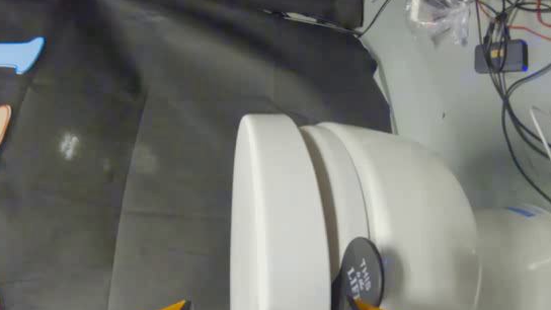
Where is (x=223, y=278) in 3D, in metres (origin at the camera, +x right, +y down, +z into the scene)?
(-0.111, 0.296, 0.648)

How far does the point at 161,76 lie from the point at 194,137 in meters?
0.225

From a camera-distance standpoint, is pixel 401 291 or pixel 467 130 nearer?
pixel 401 291

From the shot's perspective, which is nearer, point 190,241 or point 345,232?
point 345,232

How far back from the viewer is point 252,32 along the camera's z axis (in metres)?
0.907

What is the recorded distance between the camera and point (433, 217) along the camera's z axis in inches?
6.24

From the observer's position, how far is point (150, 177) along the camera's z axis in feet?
2.282

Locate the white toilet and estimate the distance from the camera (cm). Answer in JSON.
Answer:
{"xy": [418, 206], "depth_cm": 16.1}

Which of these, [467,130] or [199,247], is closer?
[467,130]

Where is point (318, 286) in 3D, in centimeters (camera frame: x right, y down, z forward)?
(1.9, 6.6, 13.4)

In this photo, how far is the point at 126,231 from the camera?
632 mm

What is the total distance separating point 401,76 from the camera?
72.5cm

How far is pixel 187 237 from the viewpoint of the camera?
2.177ft

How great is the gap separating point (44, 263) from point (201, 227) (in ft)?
1.237

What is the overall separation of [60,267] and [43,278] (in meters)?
0.056

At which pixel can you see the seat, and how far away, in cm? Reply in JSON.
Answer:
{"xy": [330, 187], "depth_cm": 17.3}

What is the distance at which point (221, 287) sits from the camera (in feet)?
2.097

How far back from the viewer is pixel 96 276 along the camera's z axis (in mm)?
581

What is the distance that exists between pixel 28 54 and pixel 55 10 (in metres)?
0.223
